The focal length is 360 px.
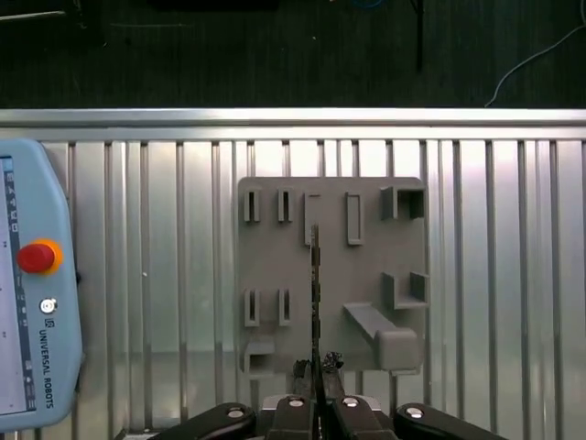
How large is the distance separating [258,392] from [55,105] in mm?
1249

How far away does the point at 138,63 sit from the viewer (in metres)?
1.21

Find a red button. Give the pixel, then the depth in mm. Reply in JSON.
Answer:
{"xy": [39, 258], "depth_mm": 347}

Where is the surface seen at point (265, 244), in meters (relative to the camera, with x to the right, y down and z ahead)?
(-0.028, 0.021, 0.403)

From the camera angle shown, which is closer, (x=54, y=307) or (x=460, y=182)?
(x=54, y=307)

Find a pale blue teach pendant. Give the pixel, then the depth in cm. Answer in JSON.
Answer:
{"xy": [37, 358], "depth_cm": 36.5}

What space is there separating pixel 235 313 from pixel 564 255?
392 mm

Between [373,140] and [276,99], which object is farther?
[276,99]

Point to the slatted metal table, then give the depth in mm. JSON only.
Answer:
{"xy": [513, 276], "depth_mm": 423}

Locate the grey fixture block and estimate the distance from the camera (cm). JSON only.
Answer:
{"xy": [366, 266], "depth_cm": 40.7}

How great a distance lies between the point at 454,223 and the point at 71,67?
1324mm

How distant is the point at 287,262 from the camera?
0.40 metres

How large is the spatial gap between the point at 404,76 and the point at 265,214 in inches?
42.52

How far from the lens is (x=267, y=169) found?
0.41m

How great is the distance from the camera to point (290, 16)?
4.061 feet

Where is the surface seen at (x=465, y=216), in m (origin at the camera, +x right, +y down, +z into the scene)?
(0.202, -0.009, 0.420)

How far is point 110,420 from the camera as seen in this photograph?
399 millimetres

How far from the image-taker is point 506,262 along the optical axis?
42.3 centimetres

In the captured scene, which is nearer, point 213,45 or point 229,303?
point 229,303

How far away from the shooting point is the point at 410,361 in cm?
26.9

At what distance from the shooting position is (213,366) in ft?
1.33
